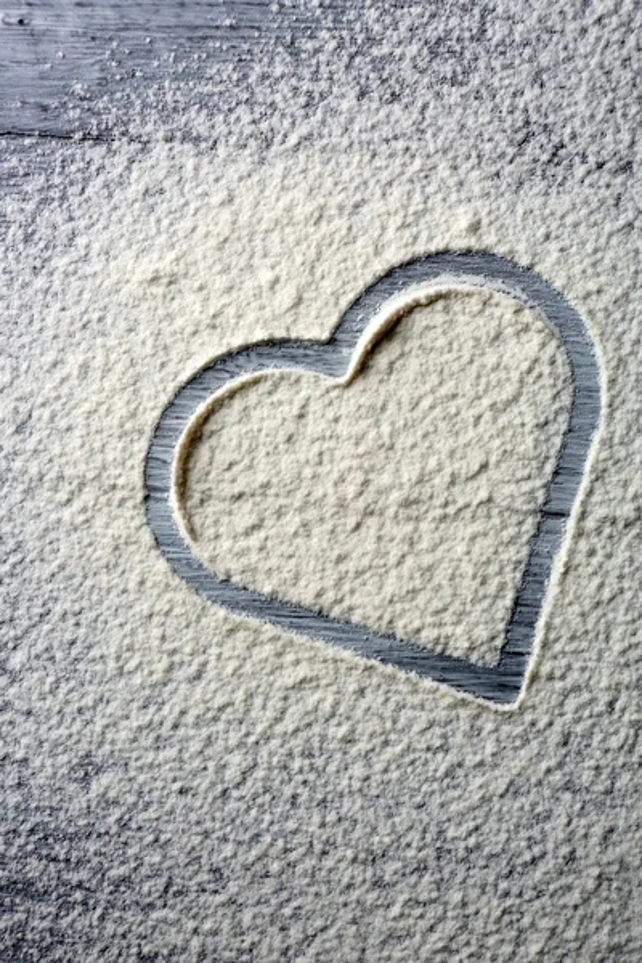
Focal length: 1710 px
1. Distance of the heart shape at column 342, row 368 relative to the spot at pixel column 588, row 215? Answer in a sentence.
The spot at pixel column 588, row 215 and the heart shape at column 342, row 368 sit about 0.074 metres from each other.
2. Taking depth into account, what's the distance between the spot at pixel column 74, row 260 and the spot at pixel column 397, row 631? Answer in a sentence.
Measured point to point, the spot at pixel column 74, row 260 and the spot at pixel column 397, row 631 are 0.128 metres apart.
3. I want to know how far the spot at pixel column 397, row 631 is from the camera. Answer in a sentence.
Relative to the camera, the spot at pixel column 397, row 631 sits at a depth of 0.441 metres.
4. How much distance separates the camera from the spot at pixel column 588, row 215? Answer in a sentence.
The depth of the spot at pixel column 588, row 215 is 0.437 metres.
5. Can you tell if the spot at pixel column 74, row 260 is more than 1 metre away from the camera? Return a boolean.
false
